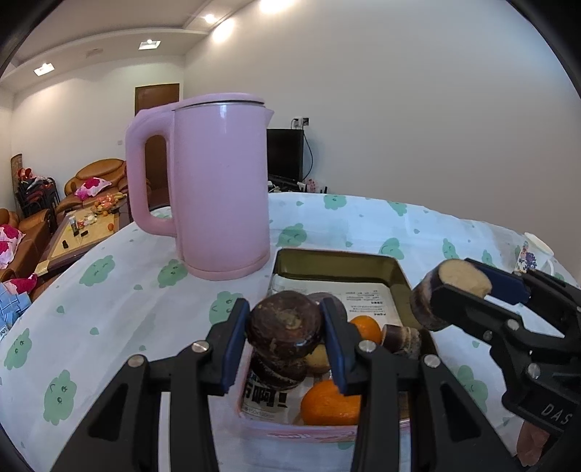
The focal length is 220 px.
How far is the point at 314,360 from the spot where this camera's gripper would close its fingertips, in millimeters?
67

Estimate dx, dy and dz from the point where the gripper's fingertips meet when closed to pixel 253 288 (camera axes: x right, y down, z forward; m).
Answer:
(-0.038, 0.015, 0.139)

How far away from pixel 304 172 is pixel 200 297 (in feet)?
5.763

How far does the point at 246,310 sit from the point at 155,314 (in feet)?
0.557

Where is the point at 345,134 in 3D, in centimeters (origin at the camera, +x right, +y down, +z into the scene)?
(44.6, -84.1, 143.3)

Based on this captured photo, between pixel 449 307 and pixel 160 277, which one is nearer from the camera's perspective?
pixel 449 307

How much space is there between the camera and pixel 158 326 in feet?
0.659

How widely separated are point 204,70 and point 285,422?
12.550ft

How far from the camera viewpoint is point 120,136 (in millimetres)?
2686

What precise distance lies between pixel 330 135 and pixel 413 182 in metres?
0.722

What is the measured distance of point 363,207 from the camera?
1.315 ft

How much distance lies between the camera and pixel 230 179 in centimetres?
23.8

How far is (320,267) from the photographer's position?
26.9 cm

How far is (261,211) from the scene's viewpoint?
0.950 feet

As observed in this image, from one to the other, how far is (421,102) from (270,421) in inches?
61.78

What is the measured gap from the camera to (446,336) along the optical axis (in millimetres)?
194

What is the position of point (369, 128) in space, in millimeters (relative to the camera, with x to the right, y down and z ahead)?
(582, -825, 1287)

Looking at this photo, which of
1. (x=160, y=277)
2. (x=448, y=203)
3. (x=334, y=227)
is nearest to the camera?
(x=160, y=277)

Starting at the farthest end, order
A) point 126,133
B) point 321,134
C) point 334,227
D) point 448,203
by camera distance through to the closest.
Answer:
point 321,134 > point 448,203 > point 334,227 > point 126,133

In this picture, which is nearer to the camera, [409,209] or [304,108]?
[409,209]

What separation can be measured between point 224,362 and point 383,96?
162.7 centimetres

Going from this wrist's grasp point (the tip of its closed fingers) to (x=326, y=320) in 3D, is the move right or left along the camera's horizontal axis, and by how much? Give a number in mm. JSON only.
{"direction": "right", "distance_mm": 20}

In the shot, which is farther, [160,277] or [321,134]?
[321,134]

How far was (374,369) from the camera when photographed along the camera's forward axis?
0.209ft

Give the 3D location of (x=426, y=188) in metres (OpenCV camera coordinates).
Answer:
(0.891, -0.379, 1.150)

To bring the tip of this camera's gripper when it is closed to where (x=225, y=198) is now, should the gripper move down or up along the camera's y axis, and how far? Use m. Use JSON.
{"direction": "up", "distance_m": 0.092}

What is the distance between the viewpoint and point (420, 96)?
0.937 metres
